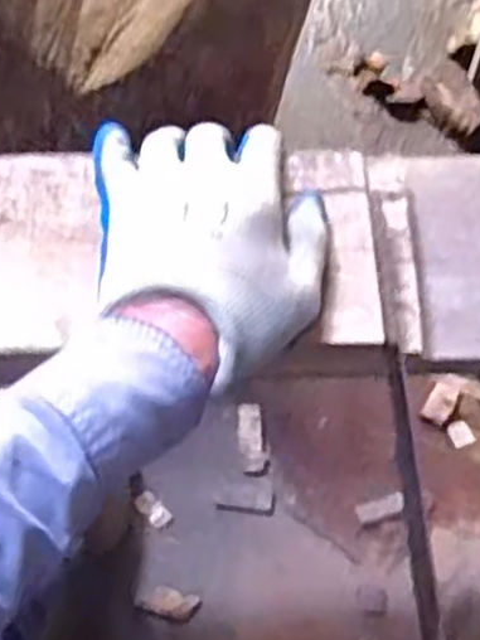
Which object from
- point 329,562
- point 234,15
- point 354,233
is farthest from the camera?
point 329,562

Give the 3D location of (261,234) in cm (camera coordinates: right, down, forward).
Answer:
(1.0, -4.1, 42.5)

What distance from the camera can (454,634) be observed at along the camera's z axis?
2.893ft

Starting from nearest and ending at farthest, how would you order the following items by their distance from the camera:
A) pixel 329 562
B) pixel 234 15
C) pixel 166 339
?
pixel 166 339, pixel 234 15, pixel 329 562

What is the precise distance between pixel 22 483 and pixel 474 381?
734 millimetres

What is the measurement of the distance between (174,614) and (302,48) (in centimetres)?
73.8

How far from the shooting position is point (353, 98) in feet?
3.812

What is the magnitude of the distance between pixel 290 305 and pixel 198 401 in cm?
6.5

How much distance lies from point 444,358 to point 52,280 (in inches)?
8.48

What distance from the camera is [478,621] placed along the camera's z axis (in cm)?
88.6

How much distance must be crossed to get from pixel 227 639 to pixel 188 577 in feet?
0.228

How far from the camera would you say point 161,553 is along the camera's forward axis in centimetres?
88.8

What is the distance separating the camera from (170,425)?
0.384 metres

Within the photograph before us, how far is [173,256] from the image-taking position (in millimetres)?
421

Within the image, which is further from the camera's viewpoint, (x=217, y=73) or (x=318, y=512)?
(x=318, y=512)

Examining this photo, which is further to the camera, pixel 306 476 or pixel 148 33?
pixel 306 476

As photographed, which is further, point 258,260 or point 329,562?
point 329,562

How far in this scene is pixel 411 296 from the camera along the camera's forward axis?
47.3 centimetres

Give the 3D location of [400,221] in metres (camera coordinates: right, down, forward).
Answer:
(0.087, -0.054, 0.491)

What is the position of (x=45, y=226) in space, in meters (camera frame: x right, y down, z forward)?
(-0.105, -0.051, 0.470)

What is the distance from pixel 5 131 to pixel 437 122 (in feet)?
1.799

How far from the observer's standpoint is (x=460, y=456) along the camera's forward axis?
3.121ft

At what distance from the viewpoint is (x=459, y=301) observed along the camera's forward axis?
501mm
